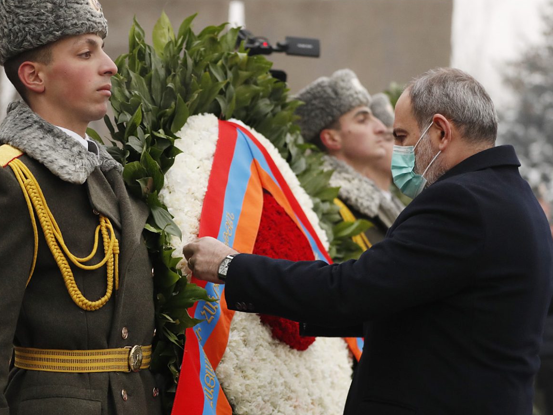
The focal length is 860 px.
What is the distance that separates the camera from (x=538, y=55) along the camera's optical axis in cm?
1768

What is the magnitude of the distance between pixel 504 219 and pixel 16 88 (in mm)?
1556

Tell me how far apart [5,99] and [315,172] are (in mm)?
3902

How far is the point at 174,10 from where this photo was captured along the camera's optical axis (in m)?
6.91

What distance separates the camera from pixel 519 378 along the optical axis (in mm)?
2673

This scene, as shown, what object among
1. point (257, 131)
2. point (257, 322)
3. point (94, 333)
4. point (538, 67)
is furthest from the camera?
point (538, 67)

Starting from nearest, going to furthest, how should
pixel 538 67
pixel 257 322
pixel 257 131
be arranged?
pixel 257 322 → pixel 257 131 → pixel 538 67

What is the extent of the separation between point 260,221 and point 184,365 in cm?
81

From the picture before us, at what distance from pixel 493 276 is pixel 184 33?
165 cm

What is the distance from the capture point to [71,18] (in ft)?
8.49

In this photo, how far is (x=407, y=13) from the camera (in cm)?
722

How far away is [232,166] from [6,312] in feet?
4.24

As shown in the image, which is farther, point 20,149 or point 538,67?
point 538,67

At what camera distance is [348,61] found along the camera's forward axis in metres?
7.24

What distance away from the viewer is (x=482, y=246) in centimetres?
259

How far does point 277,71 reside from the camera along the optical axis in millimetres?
4120

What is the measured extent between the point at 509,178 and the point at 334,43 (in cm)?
459

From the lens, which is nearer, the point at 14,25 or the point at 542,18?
the point at 14,25

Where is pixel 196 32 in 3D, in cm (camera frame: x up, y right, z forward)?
(121, -55, 601)

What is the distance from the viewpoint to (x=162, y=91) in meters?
3.30

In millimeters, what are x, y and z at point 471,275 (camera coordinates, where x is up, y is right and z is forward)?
(-205, 590, 2594)

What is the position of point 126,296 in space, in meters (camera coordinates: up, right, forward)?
(-0.27, -0.46, 2.62)

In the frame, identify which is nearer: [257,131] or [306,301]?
[306,301]
